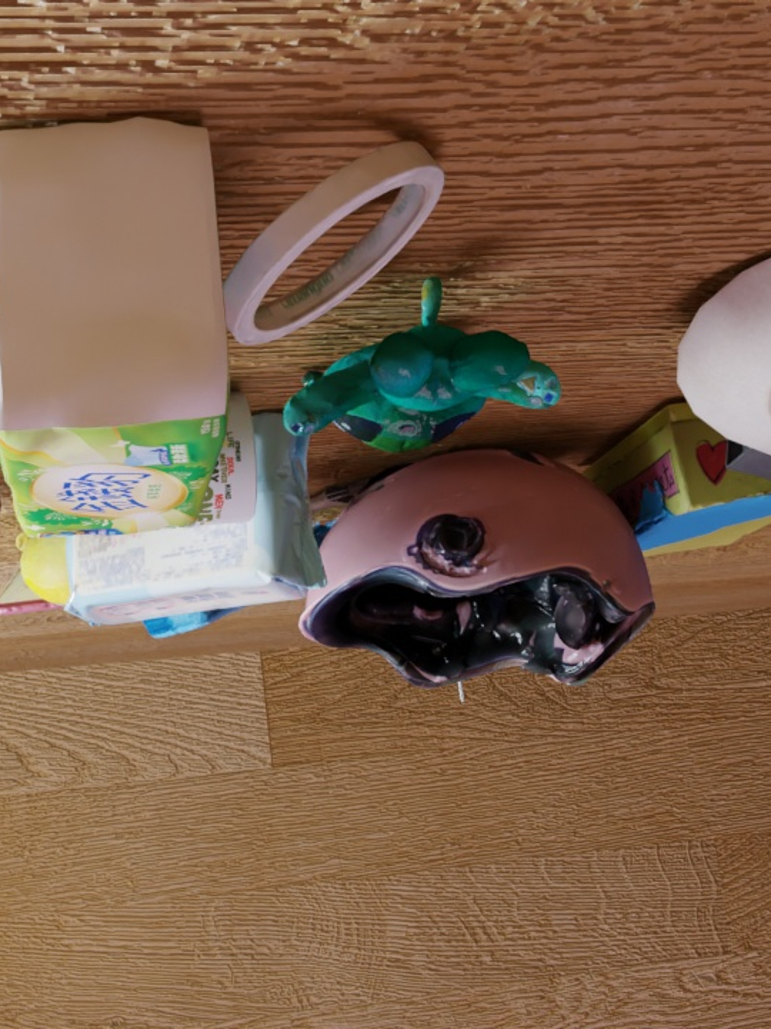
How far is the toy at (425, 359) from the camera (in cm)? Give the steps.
Endpoints: (283, 415), (560, 385)
Physical span ≈ 13.5 cm
Span in the image = √((560 − 283)² + (415 − 385)²) = 279 px
Focal length ≈ 1310 px
Depth = focal length × physical span ÷ span in the image = 1310 × 13.5 ÷ 279 = 63.4 cm
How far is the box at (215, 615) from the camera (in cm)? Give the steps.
Endpoints: (146, 634), (331, 528)
Physical span ≈ 18.7 cm
Span in the image = √((331 − 146)² + (634 − 528)²) = 213 px
Depth = focal length × physical span ÷ span in the image = 1310 × 18.7 ÷ 213 = 115.0 cm
